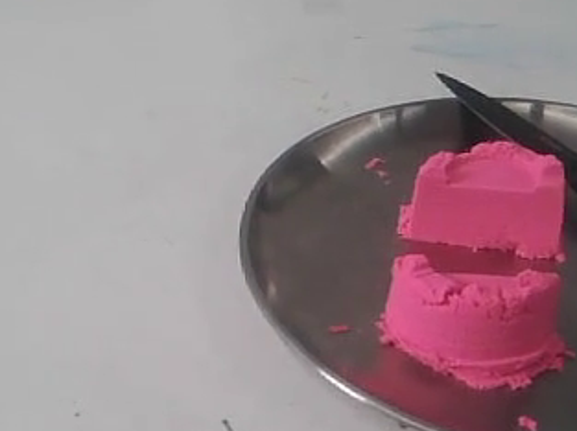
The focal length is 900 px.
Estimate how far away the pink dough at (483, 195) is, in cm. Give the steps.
True size ≈ 6.3 cm
Edges: (416, 185), (565, 208)
Apparent size = √((565 - 416)² + (208 - 185)²) = 151 px
Depth = focal length · true size / apparent size = 900 · 6.3 / 151 = 37.5 cm
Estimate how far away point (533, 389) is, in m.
0.34
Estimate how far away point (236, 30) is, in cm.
61.4
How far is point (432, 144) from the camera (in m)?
0.48
